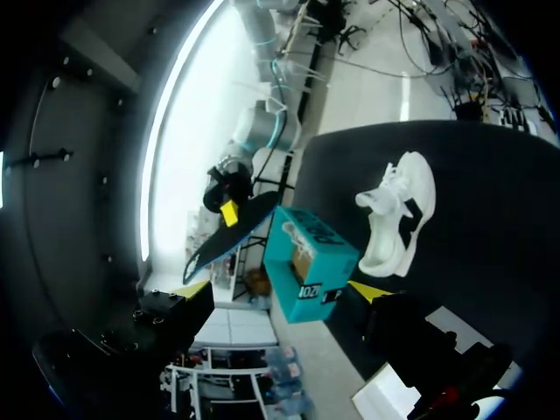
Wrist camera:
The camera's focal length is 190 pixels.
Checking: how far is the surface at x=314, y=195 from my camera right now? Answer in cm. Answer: Approx. 82.2 centimetres
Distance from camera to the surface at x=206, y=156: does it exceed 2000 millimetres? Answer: Yes
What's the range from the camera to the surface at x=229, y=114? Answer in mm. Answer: Approx. 2709 millimetres
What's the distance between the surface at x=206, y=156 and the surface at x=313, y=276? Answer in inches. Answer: Approx. 116.5 inches
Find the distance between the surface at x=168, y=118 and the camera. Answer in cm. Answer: Approx. 242.7 centimetres
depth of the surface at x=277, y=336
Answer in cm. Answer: Approx. 265.9 centimetres
